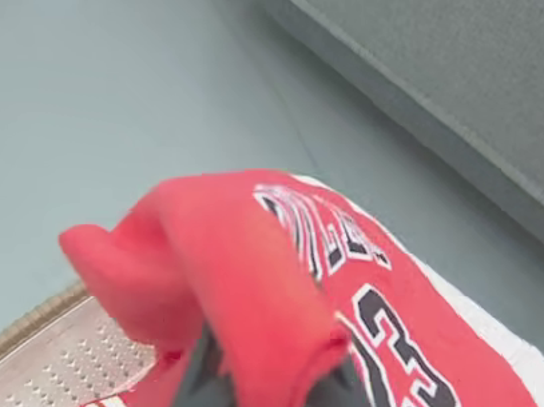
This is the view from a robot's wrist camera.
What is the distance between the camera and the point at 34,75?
~609 mm
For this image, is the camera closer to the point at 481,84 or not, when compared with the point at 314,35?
yes
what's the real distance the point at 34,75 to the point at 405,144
~345 mm
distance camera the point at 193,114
~598 mm
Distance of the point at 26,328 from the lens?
~339 mm
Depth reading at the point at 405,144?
~591 mm
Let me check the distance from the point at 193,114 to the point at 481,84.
~277 mm
